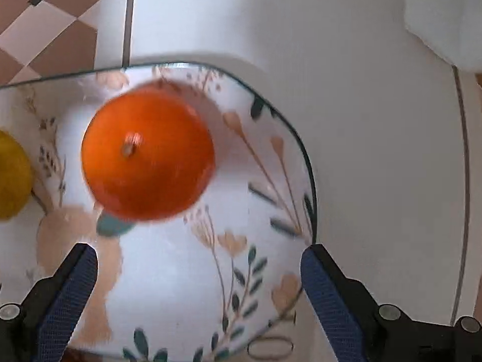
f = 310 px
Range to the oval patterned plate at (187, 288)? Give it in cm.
roughly 16 centimetres

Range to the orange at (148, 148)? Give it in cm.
roughly 12 centimetres

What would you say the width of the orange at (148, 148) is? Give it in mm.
roughly 57 millimetres

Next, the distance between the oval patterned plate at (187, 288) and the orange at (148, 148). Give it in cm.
roughly 8 centimetres

